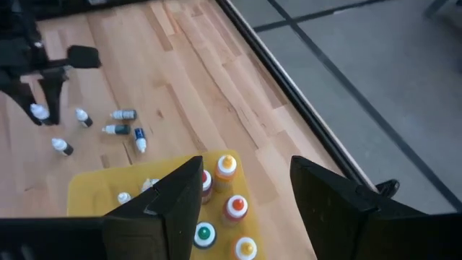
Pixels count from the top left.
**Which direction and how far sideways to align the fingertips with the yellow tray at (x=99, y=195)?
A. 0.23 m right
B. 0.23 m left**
B

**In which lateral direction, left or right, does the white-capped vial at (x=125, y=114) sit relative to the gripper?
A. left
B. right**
A

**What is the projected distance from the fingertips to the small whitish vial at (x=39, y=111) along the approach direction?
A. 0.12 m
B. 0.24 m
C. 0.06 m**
B

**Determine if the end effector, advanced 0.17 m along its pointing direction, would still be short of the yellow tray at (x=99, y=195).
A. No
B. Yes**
B

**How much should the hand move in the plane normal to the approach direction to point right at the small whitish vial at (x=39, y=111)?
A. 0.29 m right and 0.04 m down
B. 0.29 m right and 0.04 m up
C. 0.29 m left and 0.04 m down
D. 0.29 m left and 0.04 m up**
C

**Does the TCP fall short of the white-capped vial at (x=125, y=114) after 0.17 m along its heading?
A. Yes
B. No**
A

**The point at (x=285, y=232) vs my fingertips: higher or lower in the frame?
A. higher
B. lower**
B

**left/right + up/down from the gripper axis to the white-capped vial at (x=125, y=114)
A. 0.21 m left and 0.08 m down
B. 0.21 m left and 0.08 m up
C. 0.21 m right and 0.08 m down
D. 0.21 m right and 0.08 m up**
A

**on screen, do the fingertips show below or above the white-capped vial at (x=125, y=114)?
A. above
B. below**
B

